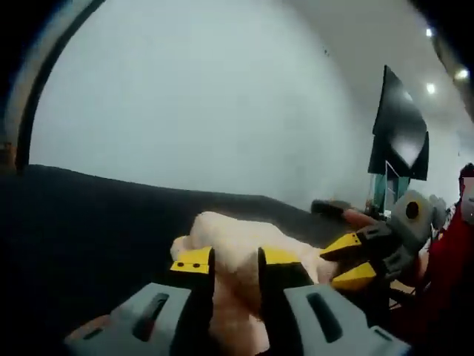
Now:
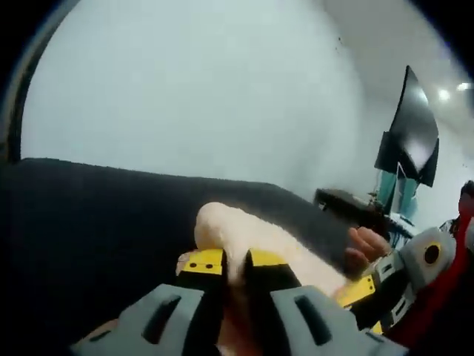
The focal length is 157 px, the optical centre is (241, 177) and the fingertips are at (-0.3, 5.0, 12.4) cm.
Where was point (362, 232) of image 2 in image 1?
[350, 214]
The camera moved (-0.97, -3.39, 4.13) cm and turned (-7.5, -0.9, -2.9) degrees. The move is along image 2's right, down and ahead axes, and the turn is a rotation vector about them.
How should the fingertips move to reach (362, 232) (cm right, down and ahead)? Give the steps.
Match in image 1: (350, 214)
Lens distortion: too large to triangulate
Estimated depth ≈ 14.8 cm
Right of the camera ≈ 15.6 cm
Down from the camera ≈ 7.1 cm
From the fingertips = (right, down, depth) - fingertips = (15.6, 7.1, 14.8) - (-0.3, 5.0, 12.4) = (15.9, 2.1, 2.4) cm
Between the fingers? no
